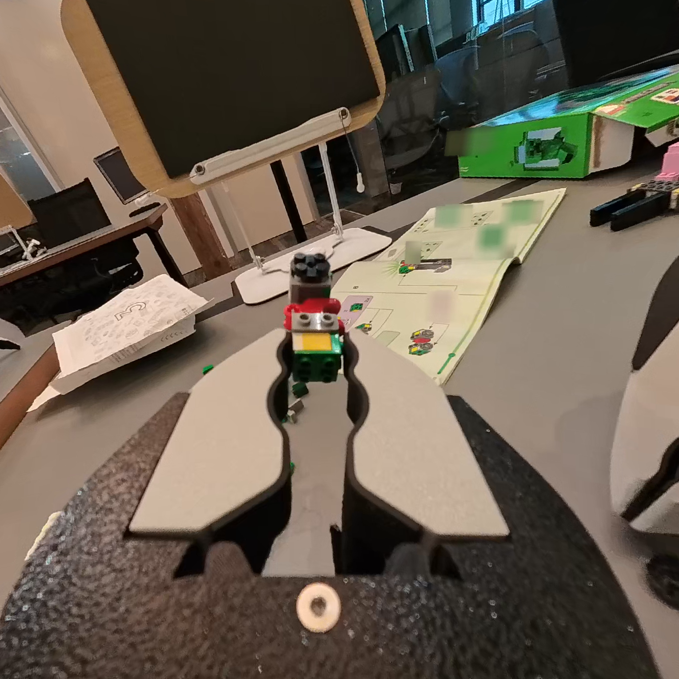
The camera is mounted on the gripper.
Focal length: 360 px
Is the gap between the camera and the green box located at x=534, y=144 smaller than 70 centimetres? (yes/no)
Yes.
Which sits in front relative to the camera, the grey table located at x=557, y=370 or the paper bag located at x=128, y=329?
The grey table.
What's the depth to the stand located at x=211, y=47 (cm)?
42.7 centimetres.
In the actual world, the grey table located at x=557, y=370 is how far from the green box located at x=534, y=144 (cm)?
45.0 centimetres.
